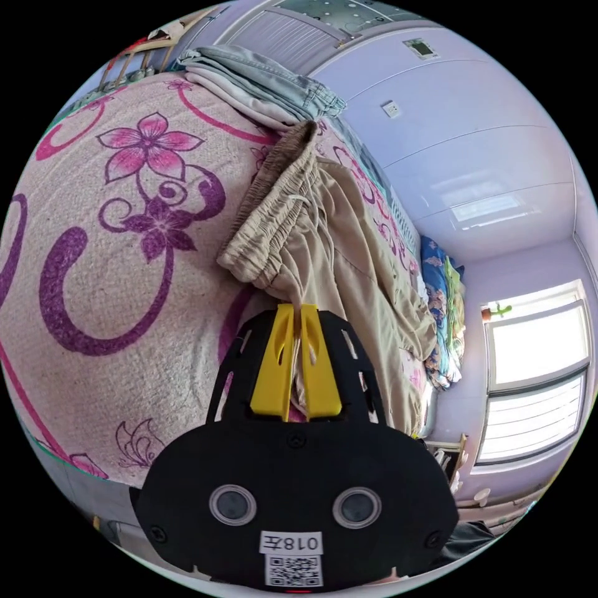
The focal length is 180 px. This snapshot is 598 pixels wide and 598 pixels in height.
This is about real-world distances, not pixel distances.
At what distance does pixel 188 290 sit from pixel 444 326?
5.426ft

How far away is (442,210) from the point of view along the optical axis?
1402mm

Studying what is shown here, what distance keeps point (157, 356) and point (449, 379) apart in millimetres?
1944

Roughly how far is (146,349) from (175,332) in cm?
3.8

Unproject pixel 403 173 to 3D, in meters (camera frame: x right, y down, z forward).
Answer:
(1.028, -1.302, 1.268)

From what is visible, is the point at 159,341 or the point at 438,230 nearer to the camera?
the point at 159,341

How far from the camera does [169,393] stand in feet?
0.45

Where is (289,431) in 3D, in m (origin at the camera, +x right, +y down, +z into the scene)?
(-0.004, 0.042, 0.049)

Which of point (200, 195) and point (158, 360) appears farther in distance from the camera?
point (200, 195)

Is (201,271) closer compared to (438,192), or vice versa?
(201,271)

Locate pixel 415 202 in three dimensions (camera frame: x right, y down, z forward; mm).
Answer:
(1256, -1113, 1485)

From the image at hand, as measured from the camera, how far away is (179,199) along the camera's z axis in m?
0.17

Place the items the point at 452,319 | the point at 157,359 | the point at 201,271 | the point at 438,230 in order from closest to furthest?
the point at 157,359 < the point at 201,271 < the point at 452,319 < the point at 438,230

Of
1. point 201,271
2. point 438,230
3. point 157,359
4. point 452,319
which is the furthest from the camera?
point 438,230

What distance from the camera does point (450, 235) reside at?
1604mm

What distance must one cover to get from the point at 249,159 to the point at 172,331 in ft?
1.13

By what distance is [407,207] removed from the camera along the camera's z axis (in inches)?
62.05

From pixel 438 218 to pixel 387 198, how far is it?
1075mm

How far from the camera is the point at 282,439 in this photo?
1.84 inches

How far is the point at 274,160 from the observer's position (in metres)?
0.28

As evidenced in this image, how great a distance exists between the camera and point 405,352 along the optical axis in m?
0.74

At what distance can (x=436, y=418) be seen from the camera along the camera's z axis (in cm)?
133.1

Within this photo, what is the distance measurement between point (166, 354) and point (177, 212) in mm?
173
